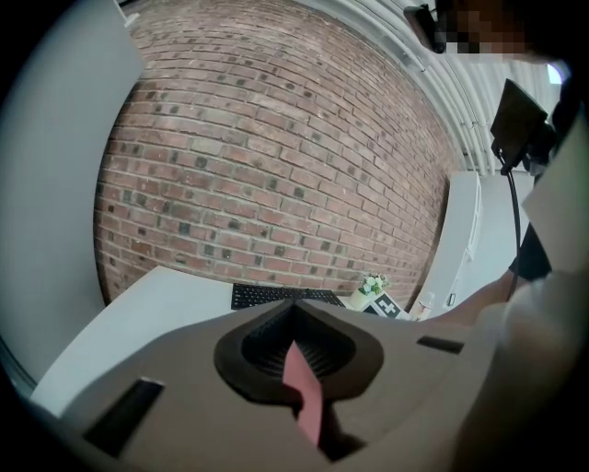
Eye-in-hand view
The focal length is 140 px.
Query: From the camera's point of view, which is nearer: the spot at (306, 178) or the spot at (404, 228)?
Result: The spot at (306, 178).
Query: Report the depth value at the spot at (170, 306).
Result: About 27.5 centimeters.
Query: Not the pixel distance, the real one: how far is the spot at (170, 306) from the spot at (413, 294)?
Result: About 170.5 centimeters.
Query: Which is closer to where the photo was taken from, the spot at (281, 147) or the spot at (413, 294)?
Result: The spot at (281, 147).
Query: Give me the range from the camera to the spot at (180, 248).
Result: About 42.5 centimeters.
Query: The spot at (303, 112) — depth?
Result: About 44.0 centimeters.
